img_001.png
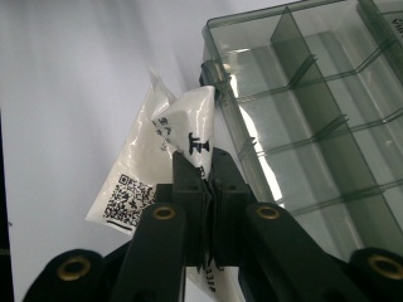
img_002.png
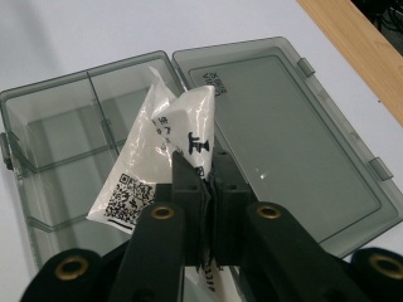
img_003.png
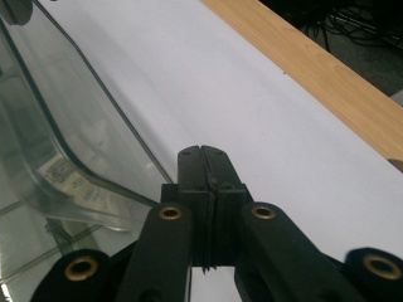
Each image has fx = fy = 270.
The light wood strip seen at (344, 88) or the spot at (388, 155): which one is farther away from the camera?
I think the light wood strip seen at (344, 88).

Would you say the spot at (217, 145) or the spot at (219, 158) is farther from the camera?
The spot at (217, 145), I'd say.

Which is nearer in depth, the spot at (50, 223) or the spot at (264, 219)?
Should be the spot at (264, 219).

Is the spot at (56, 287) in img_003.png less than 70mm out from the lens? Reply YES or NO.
YES

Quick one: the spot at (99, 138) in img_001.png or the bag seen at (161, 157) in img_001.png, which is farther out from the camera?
the spot at (99, 138) in img_001.png

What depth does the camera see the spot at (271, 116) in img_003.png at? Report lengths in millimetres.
It's 275mm away.

